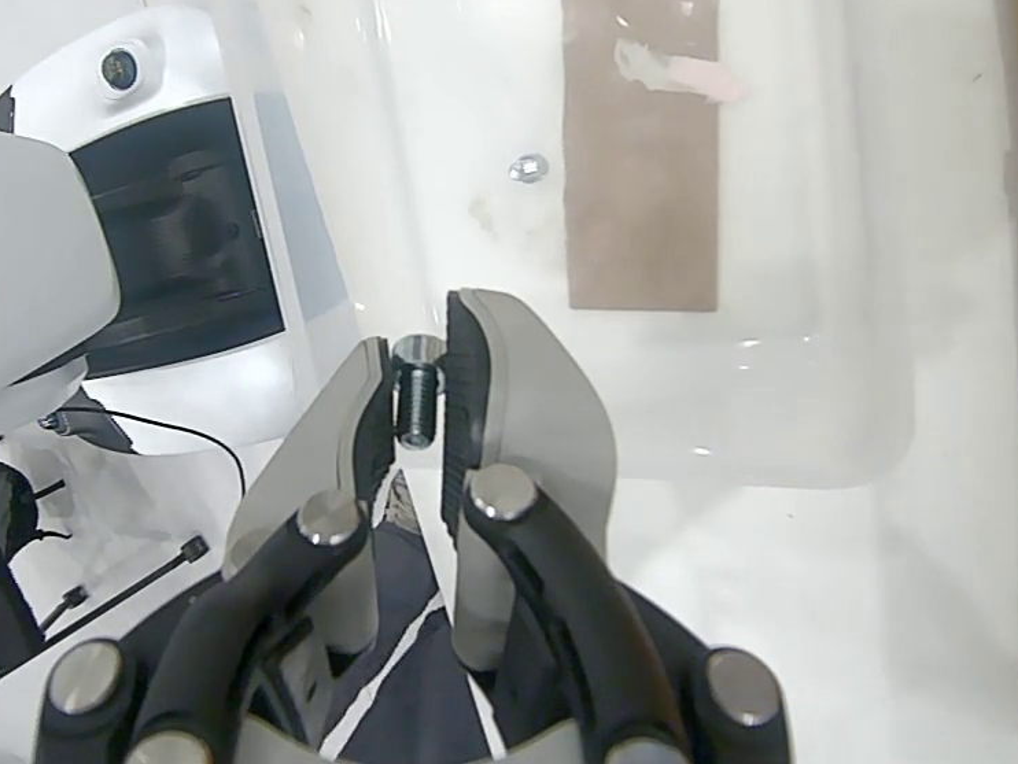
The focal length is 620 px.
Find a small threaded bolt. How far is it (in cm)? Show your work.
Pixel: (419, 351)
Opposite edges: (419, 333), (419, 447)
Size in pixels = 447 - 333 = 114 px
True size: about 2.2 cm
Depth = focal length * true size / size in pixels = 620 * 2.2 / 114 = 12.0 cm
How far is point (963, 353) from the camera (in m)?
0.229
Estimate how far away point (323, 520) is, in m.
0.082
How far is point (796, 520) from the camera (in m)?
0.269
